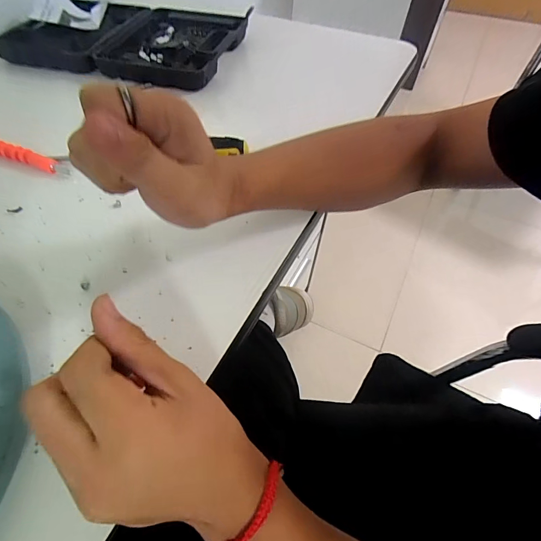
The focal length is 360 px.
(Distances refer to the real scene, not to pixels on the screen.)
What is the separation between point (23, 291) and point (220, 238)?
16.6cm

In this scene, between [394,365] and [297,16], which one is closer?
[394,365]

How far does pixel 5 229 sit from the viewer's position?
0.310m

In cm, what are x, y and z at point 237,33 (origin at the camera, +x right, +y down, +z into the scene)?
(-5.2, -35.5, 55.2)

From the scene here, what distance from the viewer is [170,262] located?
30.3 centimetres

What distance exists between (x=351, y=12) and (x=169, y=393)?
1.360m

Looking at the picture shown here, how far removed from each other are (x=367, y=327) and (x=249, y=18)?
105.9cm

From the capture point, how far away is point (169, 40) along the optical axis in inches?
21.49

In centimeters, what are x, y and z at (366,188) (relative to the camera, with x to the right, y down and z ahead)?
(8.7, -7.5, 34.4)

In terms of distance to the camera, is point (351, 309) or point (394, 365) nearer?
point (394, 365)

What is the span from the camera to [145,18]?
1.811 ft

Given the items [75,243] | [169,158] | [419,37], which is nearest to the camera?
[169,158]

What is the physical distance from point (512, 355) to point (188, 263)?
411mm

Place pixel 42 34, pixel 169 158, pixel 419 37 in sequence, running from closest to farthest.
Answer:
pixel 169 158
pixel 42 34
pixel 419 37

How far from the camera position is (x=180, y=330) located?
10.43 inches

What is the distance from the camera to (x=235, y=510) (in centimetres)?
18.6

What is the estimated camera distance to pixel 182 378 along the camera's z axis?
0.622 ft

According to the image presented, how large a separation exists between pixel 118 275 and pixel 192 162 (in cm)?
13.5

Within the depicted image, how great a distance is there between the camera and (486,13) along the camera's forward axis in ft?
7.229

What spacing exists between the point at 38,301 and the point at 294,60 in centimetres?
55.4

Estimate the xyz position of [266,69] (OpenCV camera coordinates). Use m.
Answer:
(-0.009, -0.331, 0.609)

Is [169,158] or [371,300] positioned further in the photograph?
[371,300]

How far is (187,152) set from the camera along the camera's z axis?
0.671 feet
